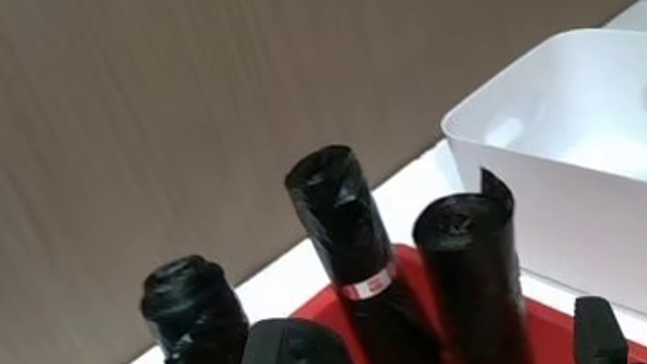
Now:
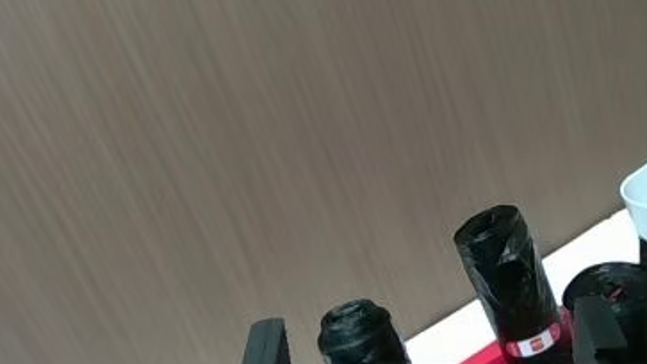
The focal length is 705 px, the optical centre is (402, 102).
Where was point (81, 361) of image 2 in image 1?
out of view
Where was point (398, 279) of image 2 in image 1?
[210, 231]
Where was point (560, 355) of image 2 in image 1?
[396, 294]
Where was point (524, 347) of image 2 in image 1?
[362, 289]
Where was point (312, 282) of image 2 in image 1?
[114, 243]
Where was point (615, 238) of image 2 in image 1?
[427, 174]
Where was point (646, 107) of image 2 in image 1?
[452, 46]
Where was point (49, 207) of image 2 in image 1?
out of view
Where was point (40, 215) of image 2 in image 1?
out of view
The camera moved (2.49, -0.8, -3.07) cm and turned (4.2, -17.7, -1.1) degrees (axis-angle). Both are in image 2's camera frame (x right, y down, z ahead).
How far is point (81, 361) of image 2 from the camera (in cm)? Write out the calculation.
Match in image 1: out of view, so can't triangulate
Depth by eye ≈ 50.4 cm
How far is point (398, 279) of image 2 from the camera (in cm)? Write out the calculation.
Match in image 1: (210, 231)
Lens distortion: small
With the camera's turn undone = (210, 231) rotated by (-4.2, 17.7, 1.1) degrees = (428, 278)
Shift in x = 428 − 398 = 30 px
Pixels from centre = 428 − 402 = 26 px
Depth = (focal length × move right − pixels from centre × move ahead) ÷ shift = (705 × 2.49 − 26 × (-3.07)) ÷ 30 = (1755.45 − (-79.82)) ÷ 30 = 1835.27 ÷ 30 = 61.2 cm
